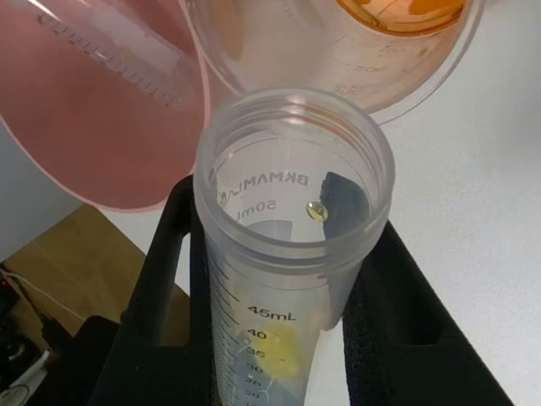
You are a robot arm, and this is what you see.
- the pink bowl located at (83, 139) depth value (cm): 28.7
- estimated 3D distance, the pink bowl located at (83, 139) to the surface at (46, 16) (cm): 7.2
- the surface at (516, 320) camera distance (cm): 27.6
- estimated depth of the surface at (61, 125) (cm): 28.5
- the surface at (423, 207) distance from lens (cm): 26.9
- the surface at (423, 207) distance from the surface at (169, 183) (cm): 13.1
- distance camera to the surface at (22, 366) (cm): 232.8
